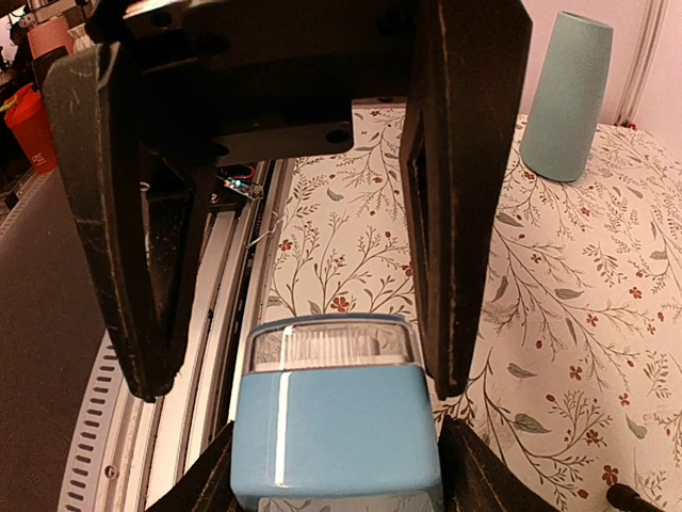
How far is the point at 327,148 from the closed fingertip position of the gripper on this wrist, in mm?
88

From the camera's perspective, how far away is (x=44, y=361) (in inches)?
10.84

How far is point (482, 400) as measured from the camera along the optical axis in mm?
247

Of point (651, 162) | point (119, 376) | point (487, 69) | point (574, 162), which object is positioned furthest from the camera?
point (651, 162)

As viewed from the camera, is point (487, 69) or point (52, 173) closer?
point (487, 69)

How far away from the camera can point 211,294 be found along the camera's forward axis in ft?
1.084

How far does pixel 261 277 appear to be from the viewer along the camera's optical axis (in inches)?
13.66

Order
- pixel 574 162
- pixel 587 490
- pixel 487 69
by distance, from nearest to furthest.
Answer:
pixel 487 69 < pixel 587 490 < pixel 574 162

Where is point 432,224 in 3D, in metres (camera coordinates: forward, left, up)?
(0.065, -0.016, 0.005)

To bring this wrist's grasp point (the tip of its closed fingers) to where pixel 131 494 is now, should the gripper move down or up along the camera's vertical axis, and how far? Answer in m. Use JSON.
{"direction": "down", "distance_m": 0.128}

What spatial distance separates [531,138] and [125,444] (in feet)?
1.831

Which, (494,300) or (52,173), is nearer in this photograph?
(494,300)

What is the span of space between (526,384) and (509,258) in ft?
0.444

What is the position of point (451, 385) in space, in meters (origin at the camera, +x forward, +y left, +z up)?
(0.066, -0.021, -0.026)

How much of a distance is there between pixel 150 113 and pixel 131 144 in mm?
13

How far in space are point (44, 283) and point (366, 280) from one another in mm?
397

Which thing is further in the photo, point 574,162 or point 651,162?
point 651,162

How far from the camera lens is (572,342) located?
270mm

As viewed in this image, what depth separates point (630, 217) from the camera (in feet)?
1.231

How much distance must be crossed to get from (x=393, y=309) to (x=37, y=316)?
1.305 ft

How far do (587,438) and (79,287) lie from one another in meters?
0.521

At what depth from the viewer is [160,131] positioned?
3.17 inches

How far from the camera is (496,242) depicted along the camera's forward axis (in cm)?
35.6

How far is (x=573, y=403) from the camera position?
0.233m

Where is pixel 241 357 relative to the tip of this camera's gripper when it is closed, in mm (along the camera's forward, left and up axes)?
(195, 86, -35)

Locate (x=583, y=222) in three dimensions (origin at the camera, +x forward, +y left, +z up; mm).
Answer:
(371, -290, 38)

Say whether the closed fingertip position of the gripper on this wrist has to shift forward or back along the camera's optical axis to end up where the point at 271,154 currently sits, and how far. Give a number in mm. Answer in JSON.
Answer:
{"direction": "forward", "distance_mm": 21}
